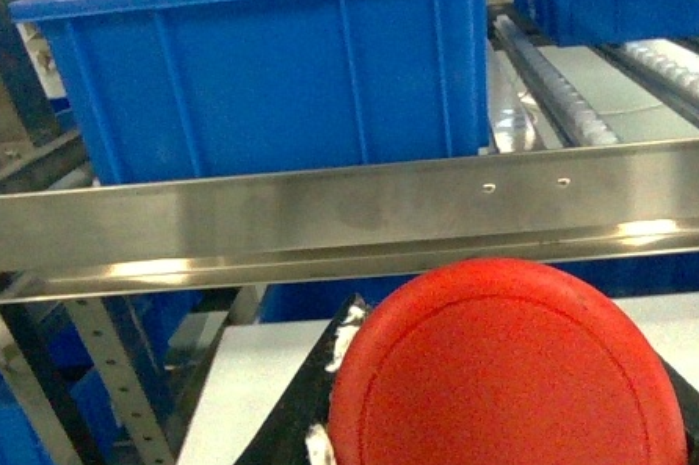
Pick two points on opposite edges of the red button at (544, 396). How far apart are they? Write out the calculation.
Physical size ≈ 3.7 cm
Endpoints: (331, 396), (676, 396)
Size in pixels = 676 - 331 = 345 px
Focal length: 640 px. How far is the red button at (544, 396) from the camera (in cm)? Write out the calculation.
Distance = focal length × physical size / size in pixels = 640 × 3.7 / 345 = 6.9 cm
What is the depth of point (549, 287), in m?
0.072
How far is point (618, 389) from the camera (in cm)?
6.9
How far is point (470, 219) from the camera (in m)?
0.505
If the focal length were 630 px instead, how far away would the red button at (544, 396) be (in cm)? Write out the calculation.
Distance = focal length × physical size / size in pixels = 630 × 3.7 / 345 = 6.8 cm
